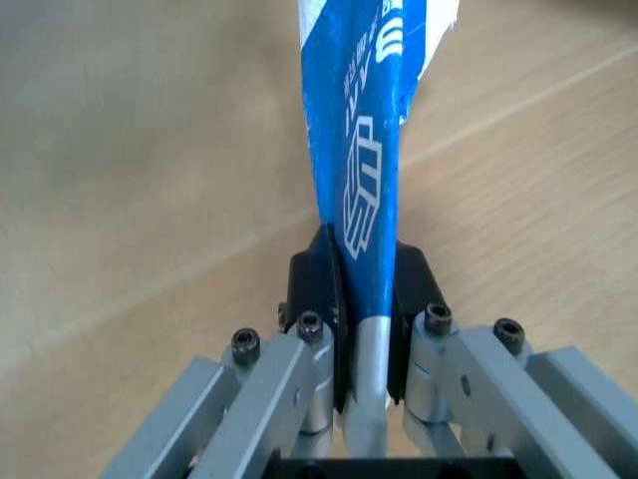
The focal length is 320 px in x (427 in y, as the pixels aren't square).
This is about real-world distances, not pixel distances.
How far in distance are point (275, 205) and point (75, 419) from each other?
11.7cm

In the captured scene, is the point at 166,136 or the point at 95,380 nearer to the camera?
the point at 95,380

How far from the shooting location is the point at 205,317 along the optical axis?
15.1cm

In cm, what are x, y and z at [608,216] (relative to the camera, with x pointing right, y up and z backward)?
(13.5, 0.9, -14.7)

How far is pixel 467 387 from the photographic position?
7.6cm

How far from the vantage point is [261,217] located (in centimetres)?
16.5

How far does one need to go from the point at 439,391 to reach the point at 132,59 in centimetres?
23.6

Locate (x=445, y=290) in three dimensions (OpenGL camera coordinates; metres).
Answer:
(0.058, -0.017, -0.144)

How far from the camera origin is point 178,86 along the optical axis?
20.1cm

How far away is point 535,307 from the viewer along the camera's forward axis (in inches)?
5.42

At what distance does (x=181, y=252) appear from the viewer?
0.163m

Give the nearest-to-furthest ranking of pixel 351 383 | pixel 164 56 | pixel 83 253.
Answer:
1. pixel 351 383
2. pixel 83 253
3. pixel 164 56

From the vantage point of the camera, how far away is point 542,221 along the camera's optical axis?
15.0 centimetres

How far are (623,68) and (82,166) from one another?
0.308m

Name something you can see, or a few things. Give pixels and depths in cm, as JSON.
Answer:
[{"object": "blue-white wrapper", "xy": [367, 171], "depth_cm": 9.6}]

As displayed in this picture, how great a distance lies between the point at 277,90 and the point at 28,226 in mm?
152

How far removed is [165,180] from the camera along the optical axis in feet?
0.587

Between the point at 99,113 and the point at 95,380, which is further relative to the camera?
the point at 99,113
